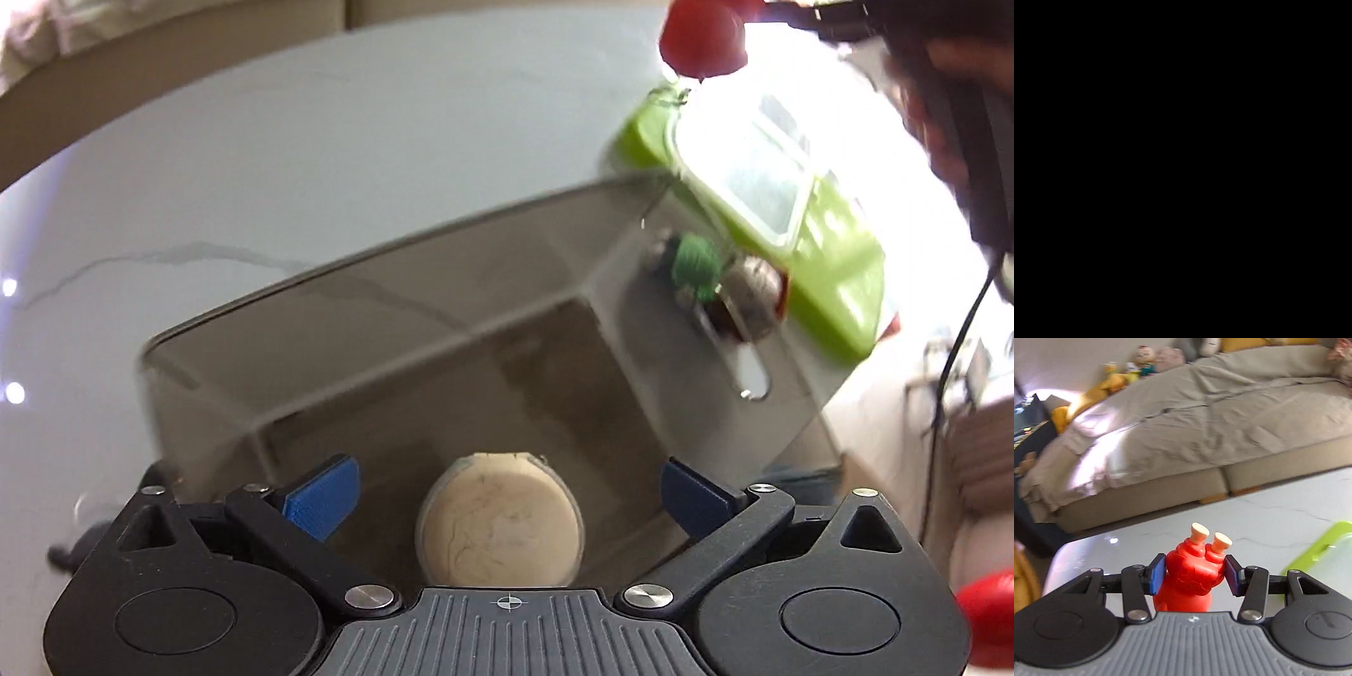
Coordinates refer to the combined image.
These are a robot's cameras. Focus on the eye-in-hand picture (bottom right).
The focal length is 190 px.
the sofa at (1220, 423) / the spot at pixel (1324, 557) distance (cm): 71
the spot at pixel (1214, 414) to the red toy at (1190, 576) dist (cm): 94
the spot at pixel (1144, 605) vs the sofa at (1220, 423) farther: sofa at (1220, 423)
